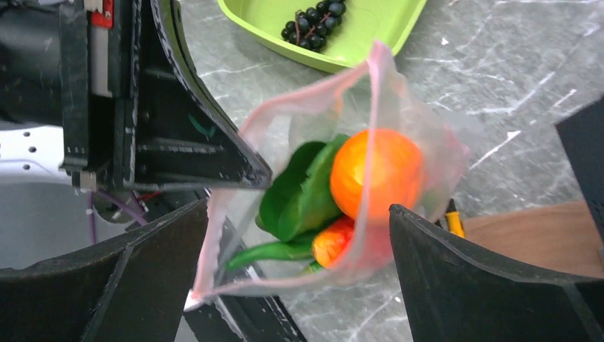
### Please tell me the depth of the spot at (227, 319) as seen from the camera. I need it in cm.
42.6

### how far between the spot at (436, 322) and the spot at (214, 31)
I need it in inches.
20.9

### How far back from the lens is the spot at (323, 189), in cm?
25.0

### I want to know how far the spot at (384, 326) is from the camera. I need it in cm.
42.2

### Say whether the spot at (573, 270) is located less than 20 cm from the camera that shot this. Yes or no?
No

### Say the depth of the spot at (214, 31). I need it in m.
0.505

